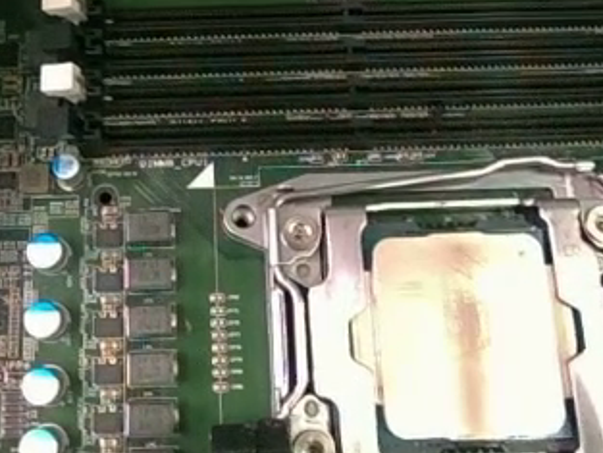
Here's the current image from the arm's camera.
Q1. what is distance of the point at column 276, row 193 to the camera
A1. 0.178m

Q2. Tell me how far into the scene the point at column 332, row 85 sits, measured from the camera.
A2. 0.185m

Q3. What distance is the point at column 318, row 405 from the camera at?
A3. 0.169m

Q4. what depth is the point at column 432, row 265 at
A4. 0.174m

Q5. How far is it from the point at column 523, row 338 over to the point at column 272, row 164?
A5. 0.067m

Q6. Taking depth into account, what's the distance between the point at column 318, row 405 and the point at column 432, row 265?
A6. 0.039m

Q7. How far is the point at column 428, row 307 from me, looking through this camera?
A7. 0.172m

